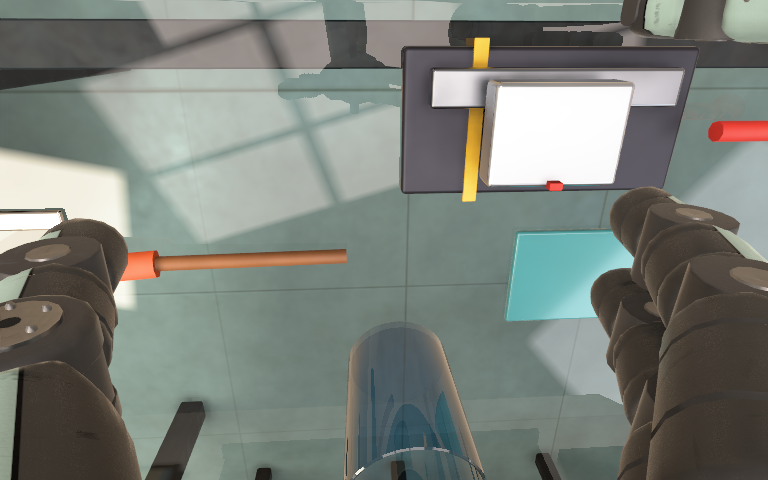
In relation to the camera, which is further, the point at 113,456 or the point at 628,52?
the point at 628,52

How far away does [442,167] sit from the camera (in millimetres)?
387

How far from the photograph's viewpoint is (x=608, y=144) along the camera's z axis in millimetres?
332

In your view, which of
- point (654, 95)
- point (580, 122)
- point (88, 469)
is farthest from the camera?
point (654, 95)

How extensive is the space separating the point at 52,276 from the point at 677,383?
0.128 metres

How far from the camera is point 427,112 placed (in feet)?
1.206

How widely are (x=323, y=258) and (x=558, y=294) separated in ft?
0.776

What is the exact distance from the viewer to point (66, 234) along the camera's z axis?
5.19 inches

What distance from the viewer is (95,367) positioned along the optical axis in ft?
0.292

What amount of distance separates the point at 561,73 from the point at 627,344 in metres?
0.278

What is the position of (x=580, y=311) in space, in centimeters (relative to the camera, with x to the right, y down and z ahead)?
(20.1, 7.3, 46.3)

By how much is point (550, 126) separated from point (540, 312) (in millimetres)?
210

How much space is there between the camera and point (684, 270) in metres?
0.098

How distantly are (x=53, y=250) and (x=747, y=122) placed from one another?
441mm

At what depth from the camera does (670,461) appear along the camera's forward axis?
0.054 metres

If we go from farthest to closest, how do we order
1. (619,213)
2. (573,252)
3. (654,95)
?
(573,252) > (654,95) > (619,213)

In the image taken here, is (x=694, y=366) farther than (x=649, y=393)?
No

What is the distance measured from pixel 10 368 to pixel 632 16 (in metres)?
0.227

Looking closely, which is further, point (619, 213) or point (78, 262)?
point (619, 213)

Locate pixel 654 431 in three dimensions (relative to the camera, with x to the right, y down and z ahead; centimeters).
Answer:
(3.9, 2.7, 6.5)

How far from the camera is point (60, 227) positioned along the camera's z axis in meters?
0.139

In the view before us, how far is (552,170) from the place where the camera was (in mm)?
338

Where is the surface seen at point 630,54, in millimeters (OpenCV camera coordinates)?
(196, -147, 359)
